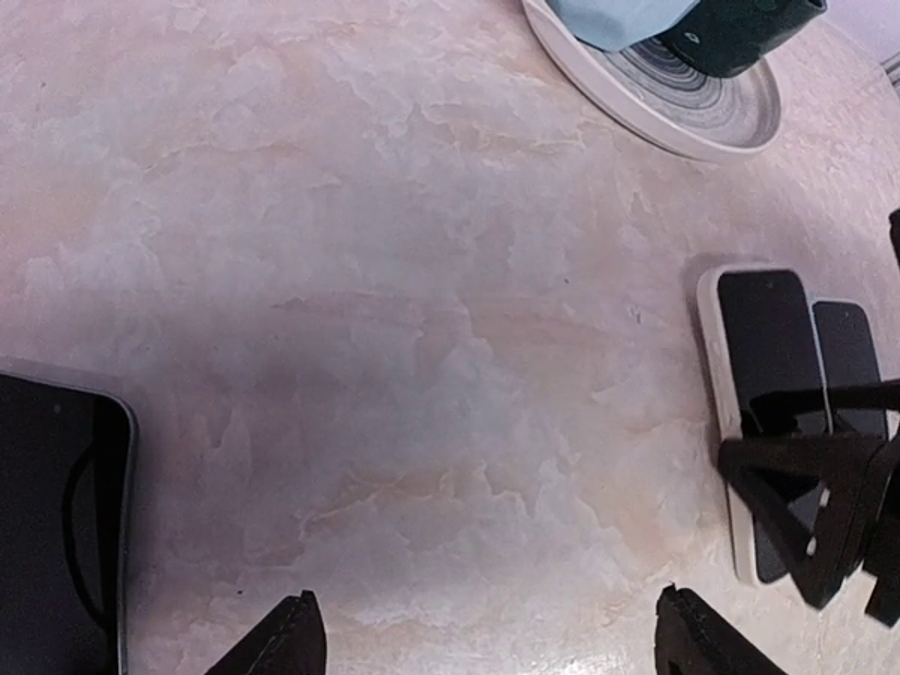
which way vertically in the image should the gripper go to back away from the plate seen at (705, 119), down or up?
down

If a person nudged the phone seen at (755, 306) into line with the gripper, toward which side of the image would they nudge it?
left

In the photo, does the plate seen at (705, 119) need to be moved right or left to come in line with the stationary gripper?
left

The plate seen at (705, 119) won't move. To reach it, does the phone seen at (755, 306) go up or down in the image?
up

